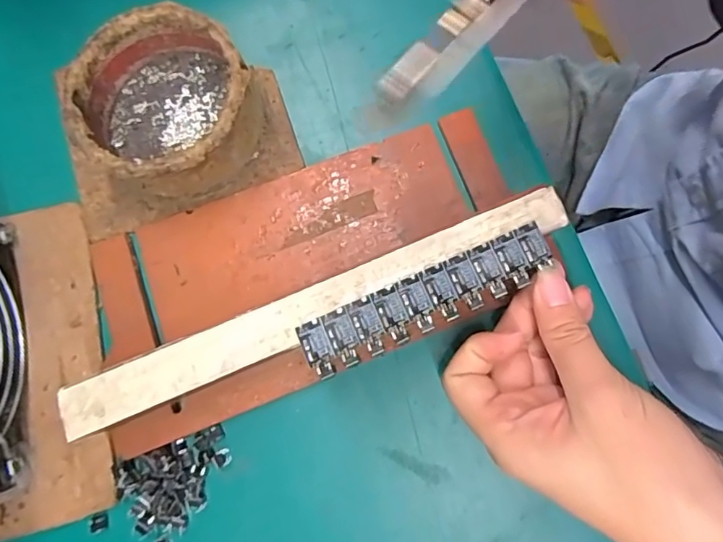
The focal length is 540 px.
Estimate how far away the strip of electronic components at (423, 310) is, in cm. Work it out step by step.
Edges: (303, 354), (549, 246)
True size ≈ 11.1 cm
Size in the image = sqrt((549 - 303)^2 + (354 - 246)^2) = 269 px
Distance from the camera = focal length * true size / size in the image = 540 * 11.1 / 269 = 22.3 cm
